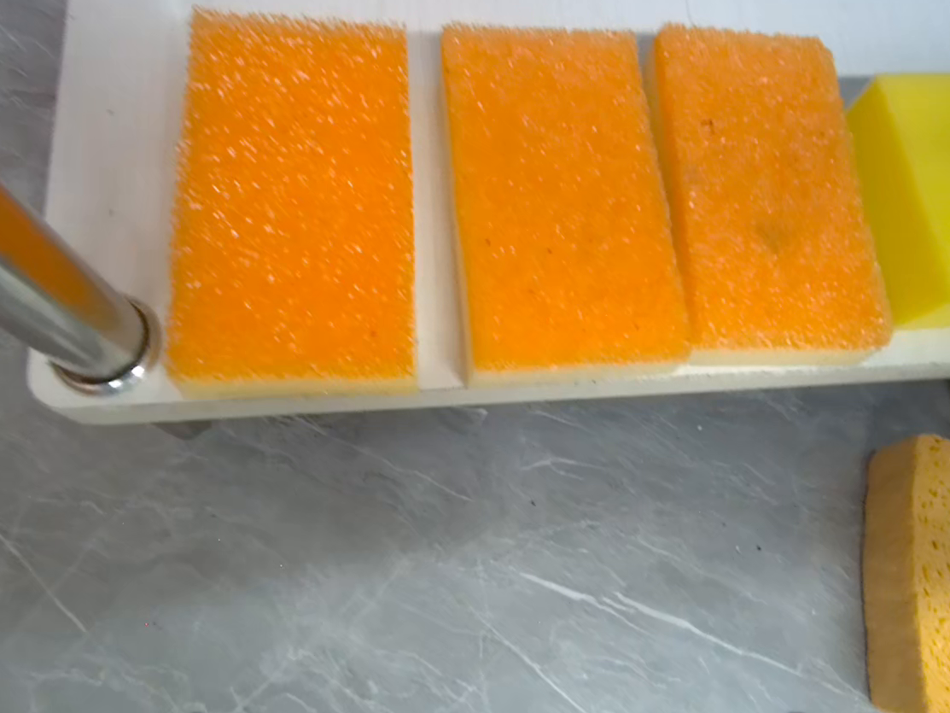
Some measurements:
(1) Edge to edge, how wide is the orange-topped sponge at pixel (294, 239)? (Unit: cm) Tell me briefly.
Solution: roughly 6.7 cm
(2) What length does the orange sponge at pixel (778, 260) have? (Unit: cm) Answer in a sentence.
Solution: It's about 11.7 cm long.
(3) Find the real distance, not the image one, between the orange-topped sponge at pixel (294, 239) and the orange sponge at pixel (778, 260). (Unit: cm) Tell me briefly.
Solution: Estimated: 15.3 cm.
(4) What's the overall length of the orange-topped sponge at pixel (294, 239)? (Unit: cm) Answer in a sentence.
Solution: It's 11.5 cm long.
